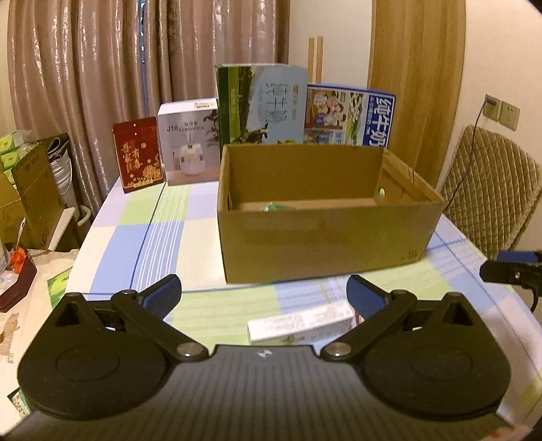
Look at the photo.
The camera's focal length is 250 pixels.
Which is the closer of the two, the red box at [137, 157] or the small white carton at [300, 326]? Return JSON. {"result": "small white carton"}
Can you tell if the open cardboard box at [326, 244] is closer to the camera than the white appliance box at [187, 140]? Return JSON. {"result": true}
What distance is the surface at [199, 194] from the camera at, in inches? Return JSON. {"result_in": 22.0}
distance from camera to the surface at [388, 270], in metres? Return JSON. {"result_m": 0.379}
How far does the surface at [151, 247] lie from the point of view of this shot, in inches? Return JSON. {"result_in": 16.2}
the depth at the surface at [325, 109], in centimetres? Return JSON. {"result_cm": 59.7}
